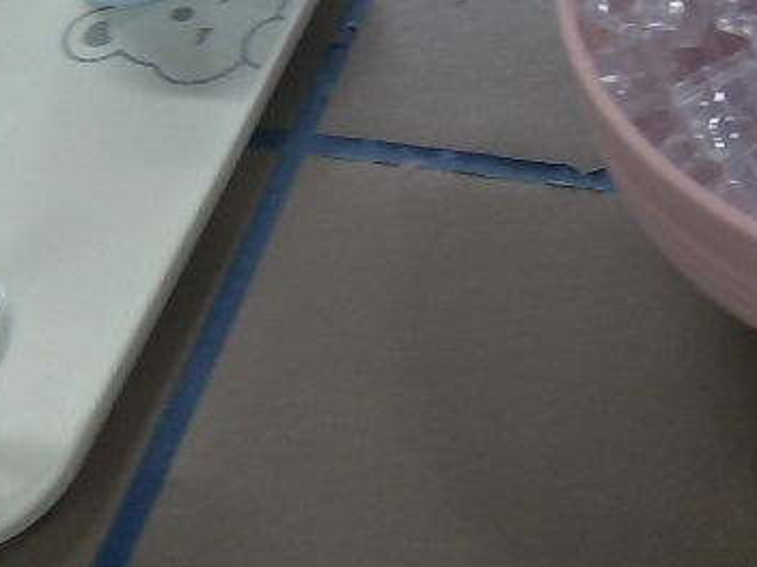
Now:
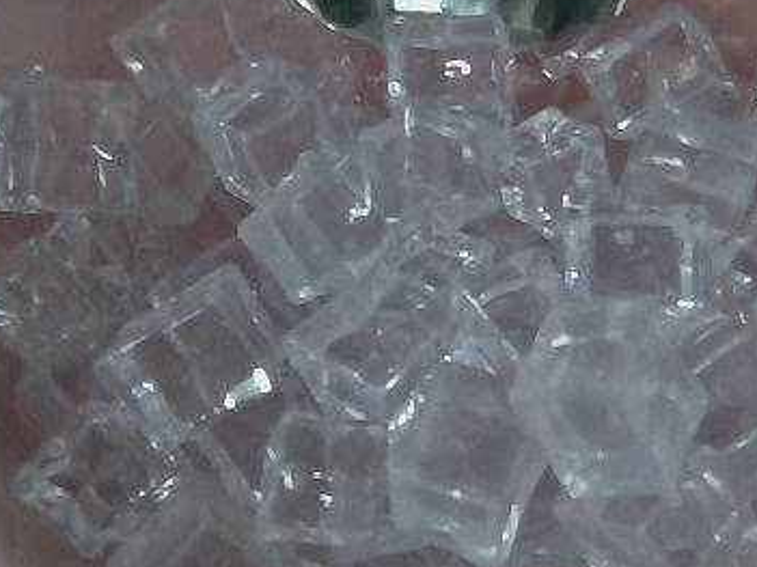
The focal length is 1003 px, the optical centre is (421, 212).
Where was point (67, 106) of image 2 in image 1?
out of view
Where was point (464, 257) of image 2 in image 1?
out of view
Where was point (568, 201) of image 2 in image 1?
out of view
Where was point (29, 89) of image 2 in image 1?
out of view
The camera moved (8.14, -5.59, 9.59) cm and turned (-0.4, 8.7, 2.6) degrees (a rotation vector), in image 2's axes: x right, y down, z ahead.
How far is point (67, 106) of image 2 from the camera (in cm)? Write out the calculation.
Match in image 1: out of view, so can't triangulate
Depth ≈ 19.0 cm
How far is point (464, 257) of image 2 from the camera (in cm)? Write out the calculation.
Match in image 1: out of view, so can't triangulate
Depth ≈ 19.4 cm
